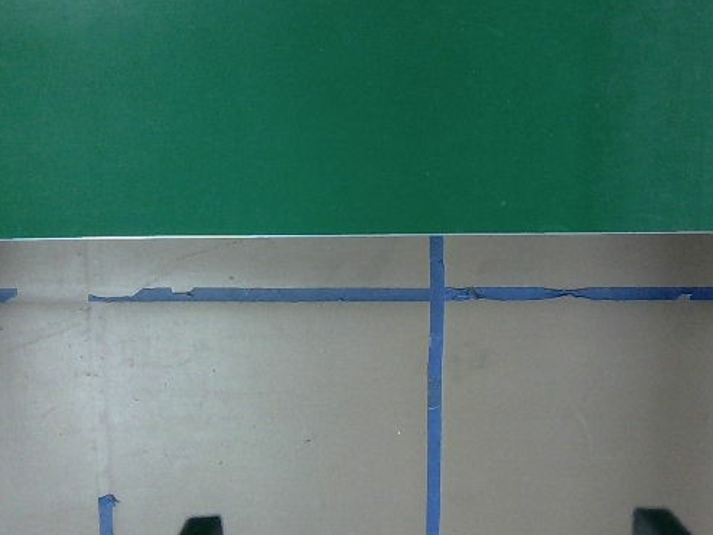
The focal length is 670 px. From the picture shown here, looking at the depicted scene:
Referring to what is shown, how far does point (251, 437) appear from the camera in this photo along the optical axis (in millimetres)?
496

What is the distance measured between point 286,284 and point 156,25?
0.615 ft

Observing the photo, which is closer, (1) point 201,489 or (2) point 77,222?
(2) point 77,222

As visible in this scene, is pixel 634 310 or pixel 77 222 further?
pixel 634 310

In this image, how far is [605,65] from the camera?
0.40 m

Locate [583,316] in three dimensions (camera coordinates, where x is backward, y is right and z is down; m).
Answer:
(-0.480, 0.164, 0.035)

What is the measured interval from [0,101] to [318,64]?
0.19 m

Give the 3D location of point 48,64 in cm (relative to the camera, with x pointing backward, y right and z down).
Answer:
(-40.1, -18.0, -11.9)

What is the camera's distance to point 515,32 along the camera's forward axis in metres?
0.39

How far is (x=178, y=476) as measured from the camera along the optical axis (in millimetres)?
500

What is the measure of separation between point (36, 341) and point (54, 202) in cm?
13.2

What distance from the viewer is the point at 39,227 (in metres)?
0.41

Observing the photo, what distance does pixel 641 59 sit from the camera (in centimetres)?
39.4

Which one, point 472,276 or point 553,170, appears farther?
point 472,276

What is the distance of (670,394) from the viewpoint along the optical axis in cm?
48.5

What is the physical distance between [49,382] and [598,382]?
40.1 centimetres

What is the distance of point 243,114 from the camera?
403 mm

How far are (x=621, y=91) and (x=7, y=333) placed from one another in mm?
446

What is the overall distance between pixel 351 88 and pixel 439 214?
0.298 ft

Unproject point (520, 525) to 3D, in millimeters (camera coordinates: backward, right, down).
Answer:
(-499, 124, 195)

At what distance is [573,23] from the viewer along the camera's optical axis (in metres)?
0.39
